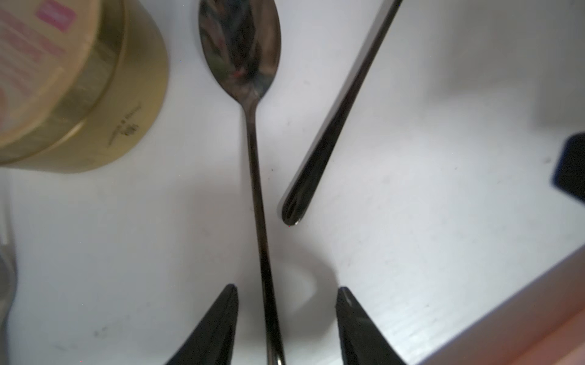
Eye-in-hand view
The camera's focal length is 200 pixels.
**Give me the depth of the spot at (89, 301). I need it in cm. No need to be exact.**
about 10 cm

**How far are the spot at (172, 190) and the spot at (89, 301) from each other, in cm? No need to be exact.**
about 6 cm

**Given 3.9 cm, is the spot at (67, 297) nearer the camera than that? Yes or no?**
no

